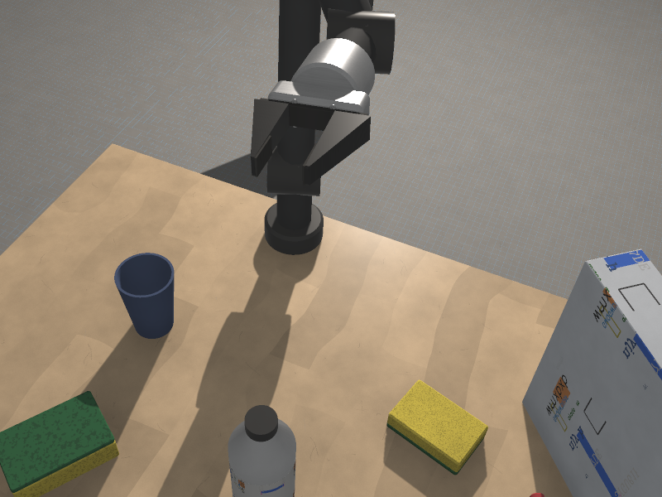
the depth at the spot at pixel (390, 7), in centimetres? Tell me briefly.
Roughly 291.1 cm.
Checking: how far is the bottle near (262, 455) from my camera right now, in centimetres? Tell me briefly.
That's 68.8 cm.
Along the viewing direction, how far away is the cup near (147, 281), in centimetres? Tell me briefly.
Around 92.1 cm.
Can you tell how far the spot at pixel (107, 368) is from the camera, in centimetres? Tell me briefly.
Somewhere near 89.5 cm.
